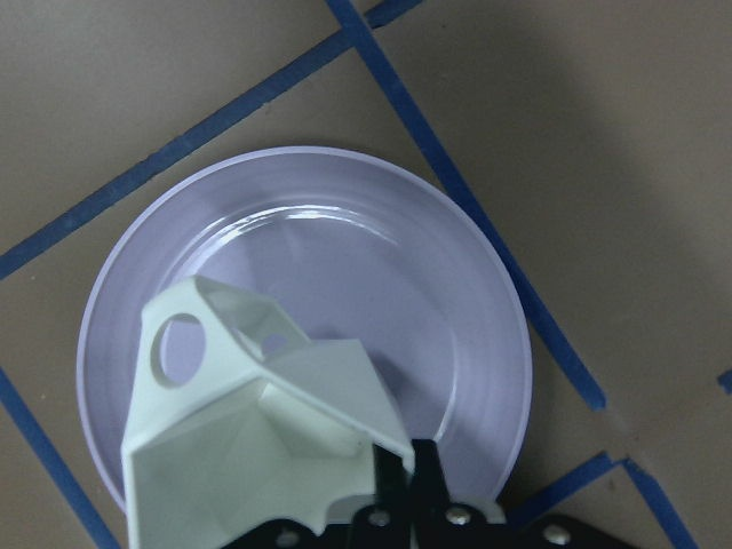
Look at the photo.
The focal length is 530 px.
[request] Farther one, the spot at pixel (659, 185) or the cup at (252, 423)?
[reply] The spot at pixel (659, 185)
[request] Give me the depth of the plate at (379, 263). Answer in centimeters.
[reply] 25.0 centimeters
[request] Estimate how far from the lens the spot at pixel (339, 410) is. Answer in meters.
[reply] 0.153 meters
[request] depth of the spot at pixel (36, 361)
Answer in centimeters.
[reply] 25.6 centimeters
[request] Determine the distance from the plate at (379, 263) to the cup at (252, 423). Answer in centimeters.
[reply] 9.3 centimeters
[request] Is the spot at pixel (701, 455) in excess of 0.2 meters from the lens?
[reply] Yes
